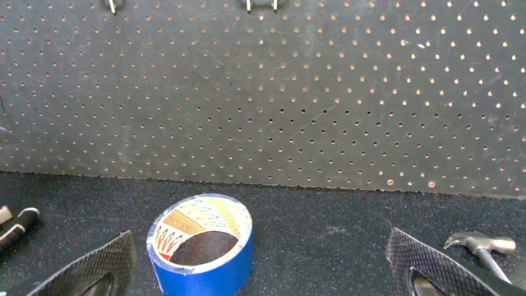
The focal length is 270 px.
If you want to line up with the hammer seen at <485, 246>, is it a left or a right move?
Right
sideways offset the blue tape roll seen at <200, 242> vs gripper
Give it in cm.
Left: 6.8 cm
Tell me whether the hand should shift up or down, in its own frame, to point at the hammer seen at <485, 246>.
Down
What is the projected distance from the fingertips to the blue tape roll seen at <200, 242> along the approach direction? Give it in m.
0.129 m
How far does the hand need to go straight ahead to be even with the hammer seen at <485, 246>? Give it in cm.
11.1 cm
